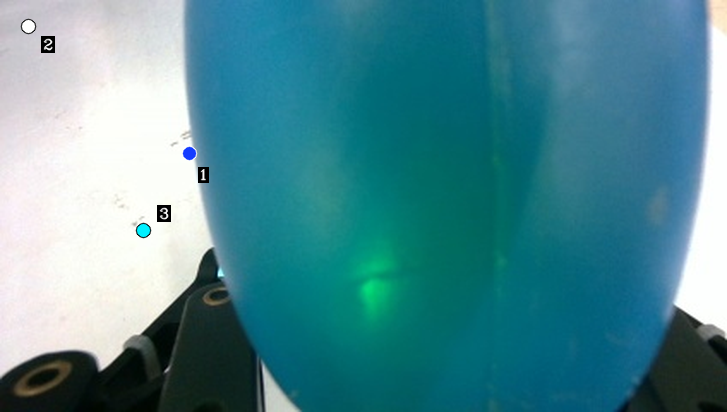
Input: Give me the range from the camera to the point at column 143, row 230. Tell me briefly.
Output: About 0.203 metres.
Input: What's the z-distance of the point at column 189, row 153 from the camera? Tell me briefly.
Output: Its depth is about 0.221 metres.
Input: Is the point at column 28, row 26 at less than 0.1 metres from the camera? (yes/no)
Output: No
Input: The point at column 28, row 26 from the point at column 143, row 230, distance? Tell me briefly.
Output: 0.203 metres or so.
